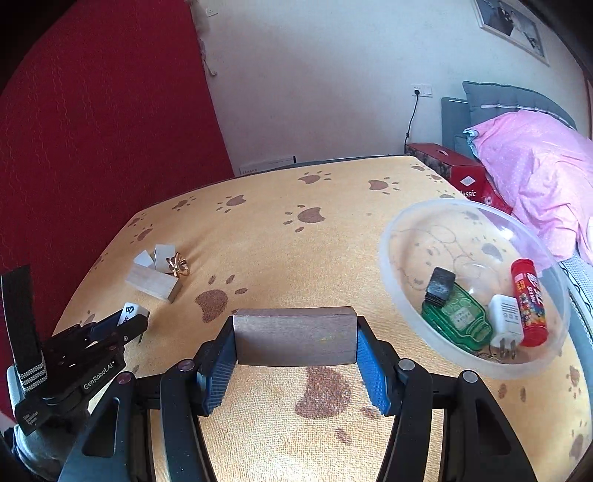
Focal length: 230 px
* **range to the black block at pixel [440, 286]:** 15 cm
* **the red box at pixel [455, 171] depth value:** 88 cm
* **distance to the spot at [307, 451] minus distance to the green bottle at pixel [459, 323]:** -3 cm
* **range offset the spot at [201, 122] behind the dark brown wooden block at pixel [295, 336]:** 93 cm
